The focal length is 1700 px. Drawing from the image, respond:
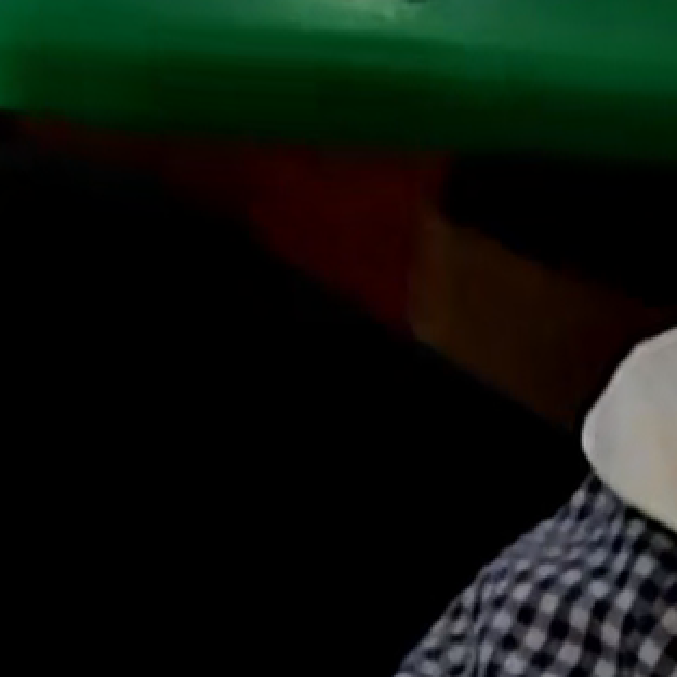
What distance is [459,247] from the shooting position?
822 mm

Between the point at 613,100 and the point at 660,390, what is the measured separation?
0.309m

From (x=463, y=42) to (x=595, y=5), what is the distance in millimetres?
64

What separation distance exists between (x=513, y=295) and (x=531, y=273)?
17 mm

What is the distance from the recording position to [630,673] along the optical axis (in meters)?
0.312

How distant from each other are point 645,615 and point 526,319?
19.17 inches

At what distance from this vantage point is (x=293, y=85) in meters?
0.619

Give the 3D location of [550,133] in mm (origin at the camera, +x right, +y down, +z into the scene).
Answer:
(78, -75, 626)

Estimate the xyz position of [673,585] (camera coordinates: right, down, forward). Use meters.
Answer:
(0.063, 0.046, 0.314)

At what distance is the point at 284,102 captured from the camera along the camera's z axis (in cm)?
62.2

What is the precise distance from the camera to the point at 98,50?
2.037ft

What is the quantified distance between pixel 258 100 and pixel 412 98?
2.19 inches

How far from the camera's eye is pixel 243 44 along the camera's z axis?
61.9 centimetres

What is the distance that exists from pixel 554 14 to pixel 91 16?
0.170 meters

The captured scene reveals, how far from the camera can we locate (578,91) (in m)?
0.618

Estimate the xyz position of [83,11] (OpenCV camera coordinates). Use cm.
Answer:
(-9.1, -11.7, 62.2)

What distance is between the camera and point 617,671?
1.031ft

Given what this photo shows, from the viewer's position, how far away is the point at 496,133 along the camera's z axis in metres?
0.629
